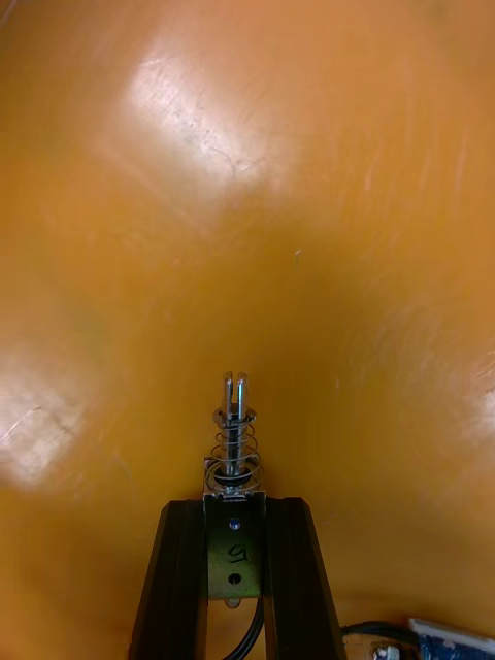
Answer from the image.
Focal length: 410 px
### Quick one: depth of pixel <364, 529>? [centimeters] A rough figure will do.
11 cm

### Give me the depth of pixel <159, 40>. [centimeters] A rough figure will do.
8 cm

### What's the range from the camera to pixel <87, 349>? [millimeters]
98 mm

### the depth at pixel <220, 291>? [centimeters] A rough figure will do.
9 cm

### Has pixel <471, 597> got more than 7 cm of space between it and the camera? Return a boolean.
true

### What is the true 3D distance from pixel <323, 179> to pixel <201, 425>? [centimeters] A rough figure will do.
7 cm

